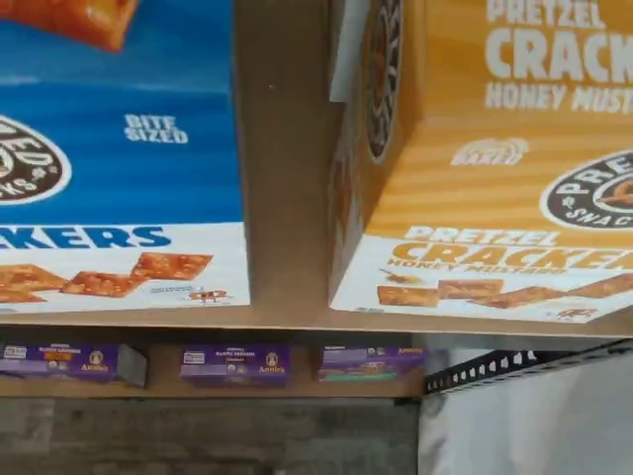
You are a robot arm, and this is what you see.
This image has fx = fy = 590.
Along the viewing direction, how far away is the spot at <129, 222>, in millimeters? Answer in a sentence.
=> Measured from the camera, the spot at <129, 222> is 188mm away.
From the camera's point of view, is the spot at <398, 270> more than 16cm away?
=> yes
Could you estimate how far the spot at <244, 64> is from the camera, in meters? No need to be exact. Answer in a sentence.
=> The spot at <244, 64> appears at a camera distance of 0.36m.
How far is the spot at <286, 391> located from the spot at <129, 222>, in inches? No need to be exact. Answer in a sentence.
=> distance from the spot at <286, 391> to the spot at <129, 222> is roughly 32in
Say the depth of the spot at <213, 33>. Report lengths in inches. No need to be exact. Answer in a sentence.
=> The z-distance from the camera to the spot at <213, 33> is 5in.
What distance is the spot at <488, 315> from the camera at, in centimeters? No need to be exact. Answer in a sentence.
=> The distance from the camera to the spot at <488, 315> is 31cm.
